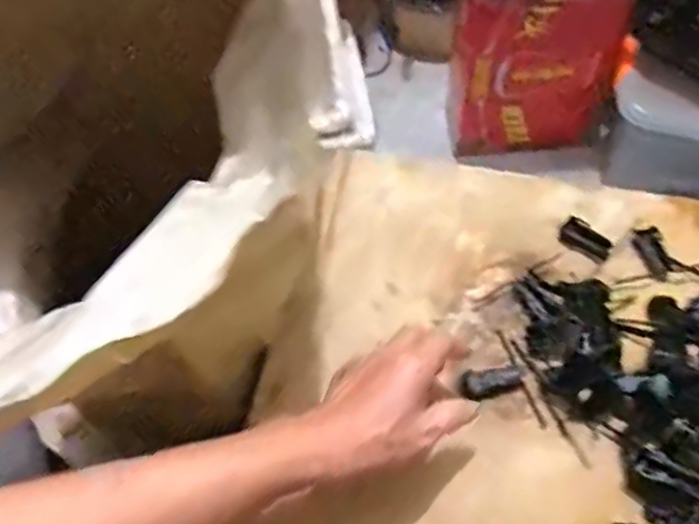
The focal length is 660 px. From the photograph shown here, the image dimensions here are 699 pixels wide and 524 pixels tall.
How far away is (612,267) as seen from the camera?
0.558 meters

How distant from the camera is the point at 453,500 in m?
0.474

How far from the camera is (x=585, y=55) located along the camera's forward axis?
0.904 m

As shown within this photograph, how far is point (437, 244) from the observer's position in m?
0.587

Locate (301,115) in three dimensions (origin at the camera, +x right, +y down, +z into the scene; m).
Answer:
(-0.063, -0.193, 0.859)

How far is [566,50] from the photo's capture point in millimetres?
889

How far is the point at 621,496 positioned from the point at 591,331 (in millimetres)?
124

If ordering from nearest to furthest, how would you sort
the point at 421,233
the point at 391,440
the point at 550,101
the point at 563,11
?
the point at 391,440 < the point at 421,233 < the point at 563,11 < the point at 550,101

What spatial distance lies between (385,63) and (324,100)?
342 millimetres

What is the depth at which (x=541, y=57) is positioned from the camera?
0.892 meters

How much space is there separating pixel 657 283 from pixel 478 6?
1.533 feet

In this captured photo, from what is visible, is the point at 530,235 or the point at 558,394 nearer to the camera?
the point at 558,394

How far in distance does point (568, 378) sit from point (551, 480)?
77 millimetres

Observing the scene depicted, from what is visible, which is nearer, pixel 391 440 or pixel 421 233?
pixel 391 440

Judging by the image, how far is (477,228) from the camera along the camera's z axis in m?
0.596

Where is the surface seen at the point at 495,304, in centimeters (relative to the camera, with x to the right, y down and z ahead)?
(12.3, 3.6, 55.3)

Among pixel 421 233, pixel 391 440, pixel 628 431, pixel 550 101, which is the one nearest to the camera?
pixel 391 440

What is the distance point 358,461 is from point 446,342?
0.108m

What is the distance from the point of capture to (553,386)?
50.8 centimetres

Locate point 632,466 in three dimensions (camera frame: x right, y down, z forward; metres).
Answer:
(0.201, 0.146, 0.471)

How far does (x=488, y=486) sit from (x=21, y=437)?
36.4 centimetres

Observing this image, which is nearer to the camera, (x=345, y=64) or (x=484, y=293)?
(x=484, y=293)

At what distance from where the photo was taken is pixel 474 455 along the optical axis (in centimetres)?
48.6
